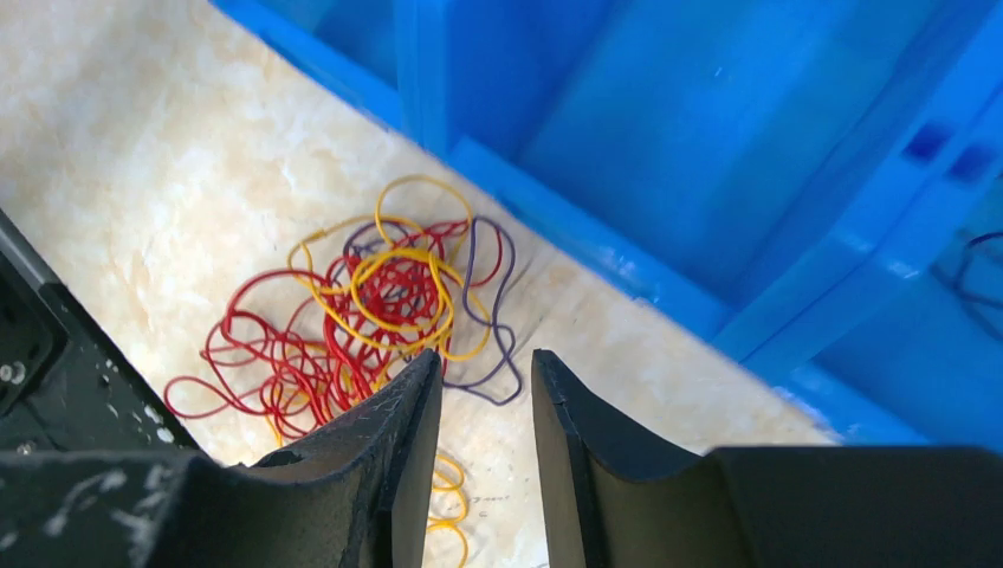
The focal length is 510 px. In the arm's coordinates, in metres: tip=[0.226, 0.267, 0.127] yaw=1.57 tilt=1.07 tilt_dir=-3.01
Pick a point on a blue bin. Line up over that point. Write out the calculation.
Blue bin: at (743, 147)
Spot straight below the gripper: (545, 368)
Offset right in the image ≈ 0.097 m
Offset up in the image ≈ 0.102 m
Image right, in the arm's axes = (cos(yaw), sin(yaw)) = (cos(1.57), sin(1.57)) = (0.001, 1.000)
Image up, in the arm's axes = (-sin(yaw), cos(yaw)) = (-1.000, 0.001)
Move = offset right · image right + offset up · image up = 0.097 · (0.001, 1.000) + 0.102 · (-1.000, 0.001) = (-0.102, 0.097) m
Target = tip + move = (0.226, 0.267) + (-0.102, 0.097) = (0.124, 0.364) m
Distance to move = √((-0.102)² + 0.097²) = 0.141 m
Lined up before the move (within 0.02 m)? 0.141 ≥ 0.02, so no
